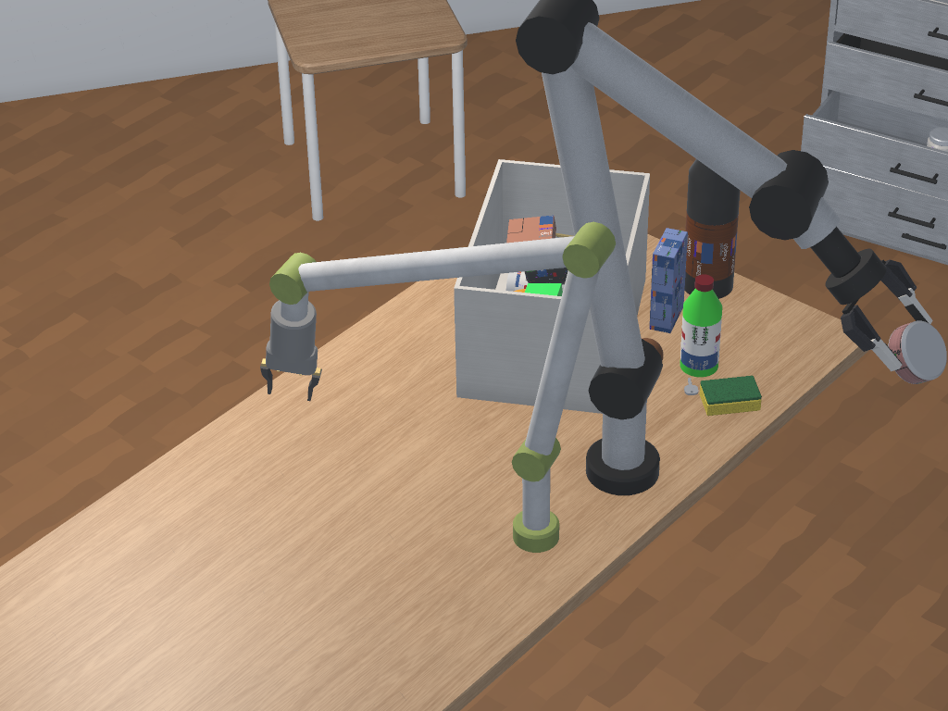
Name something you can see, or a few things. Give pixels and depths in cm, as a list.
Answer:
- can (918,352): 296.1 cm

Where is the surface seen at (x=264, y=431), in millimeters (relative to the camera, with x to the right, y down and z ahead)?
(-336, 122, 3417)

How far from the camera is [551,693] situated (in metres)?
4.171

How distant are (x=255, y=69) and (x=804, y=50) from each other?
1.578 m

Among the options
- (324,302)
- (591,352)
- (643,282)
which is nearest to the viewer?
(591,352)

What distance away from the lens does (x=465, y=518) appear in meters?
3.246

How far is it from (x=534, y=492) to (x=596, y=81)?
0.624 meters

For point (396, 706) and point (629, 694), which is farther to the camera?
point (629, 694)

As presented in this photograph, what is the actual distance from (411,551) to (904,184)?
2.246m

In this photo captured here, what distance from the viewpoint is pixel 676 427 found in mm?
3410

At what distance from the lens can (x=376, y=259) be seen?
2.992 meters

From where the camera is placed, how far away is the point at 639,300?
3651 millimetres

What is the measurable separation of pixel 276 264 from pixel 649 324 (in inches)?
74.50

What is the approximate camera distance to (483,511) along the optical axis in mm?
3258

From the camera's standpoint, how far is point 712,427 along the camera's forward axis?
11.184 feet

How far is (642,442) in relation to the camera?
3.265 metres

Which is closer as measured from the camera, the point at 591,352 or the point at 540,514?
the point at 540,514

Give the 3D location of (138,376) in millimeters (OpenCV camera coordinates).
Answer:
(-785, 49, 4986)
